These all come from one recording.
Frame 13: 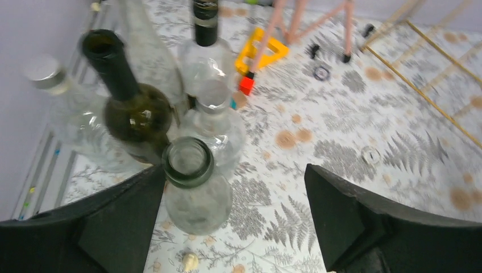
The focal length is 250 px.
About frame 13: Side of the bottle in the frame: left.
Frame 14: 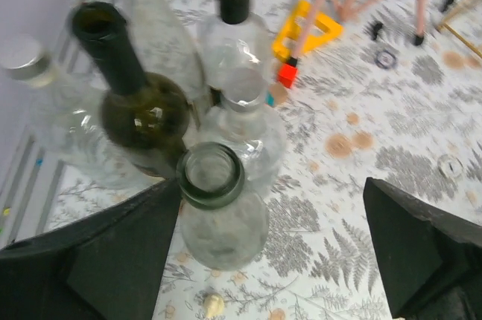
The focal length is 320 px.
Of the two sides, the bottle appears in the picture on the left.
